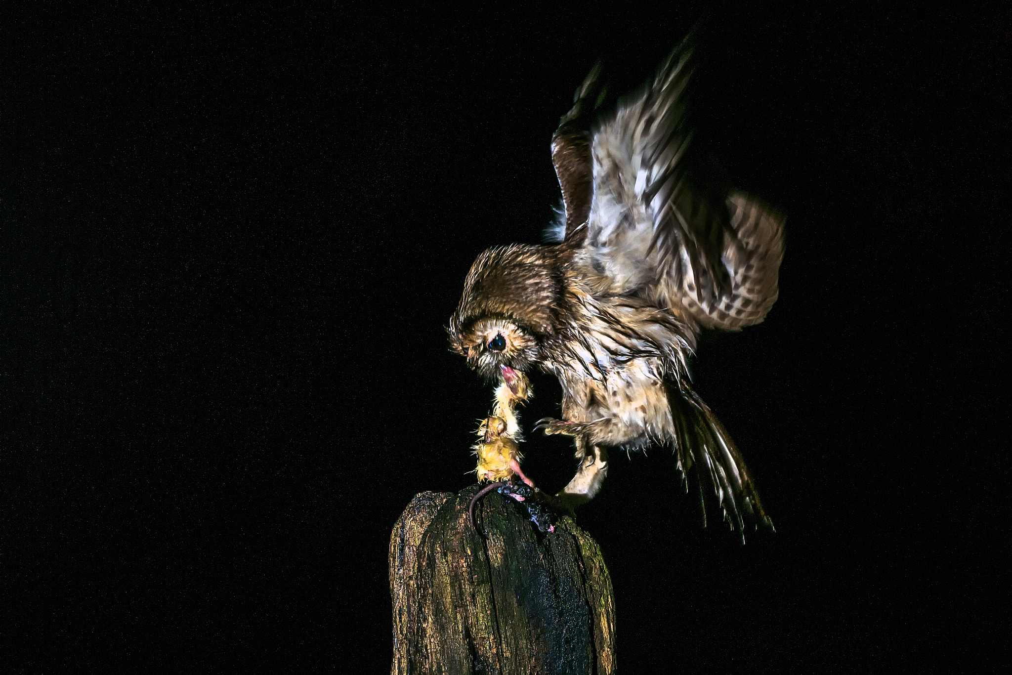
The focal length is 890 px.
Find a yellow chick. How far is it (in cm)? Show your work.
Position in the image: (503, 432)
Opposite edges: (494, 480), (514, 370)
Size in the image = √((514 − 494)² + (480 − 370)²) = 112 px
True size ≈ 8.5 cm
Depth = focal length × true size ÷ size in the image = 890 × 8.5 ÷ 112 = 67.5 cm
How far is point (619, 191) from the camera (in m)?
0.69
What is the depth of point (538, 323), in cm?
71.7
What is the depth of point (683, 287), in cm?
72.4
